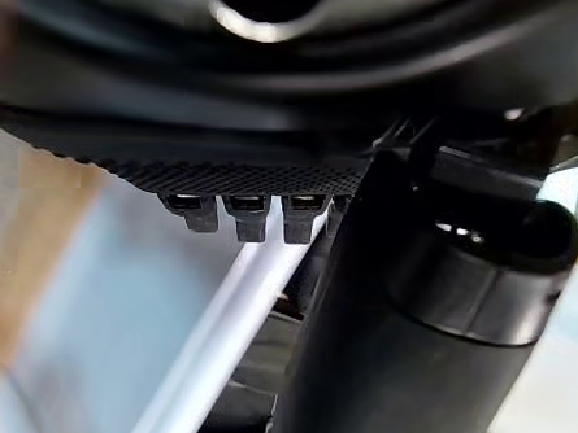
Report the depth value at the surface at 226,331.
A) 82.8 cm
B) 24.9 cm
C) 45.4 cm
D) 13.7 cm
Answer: B
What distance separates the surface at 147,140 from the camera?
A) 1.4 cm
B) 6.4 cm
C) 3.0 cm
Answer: B
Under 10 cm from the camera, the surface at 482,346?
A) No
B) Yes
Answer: B
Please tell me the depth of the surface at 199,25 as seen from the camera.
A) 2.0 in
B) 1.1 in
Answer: A
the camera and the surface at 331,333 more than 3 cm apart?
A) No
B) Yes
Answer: B
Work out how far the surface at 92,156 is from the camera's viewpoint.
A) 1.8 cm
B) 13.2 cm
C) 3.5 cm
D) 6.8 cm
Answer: D
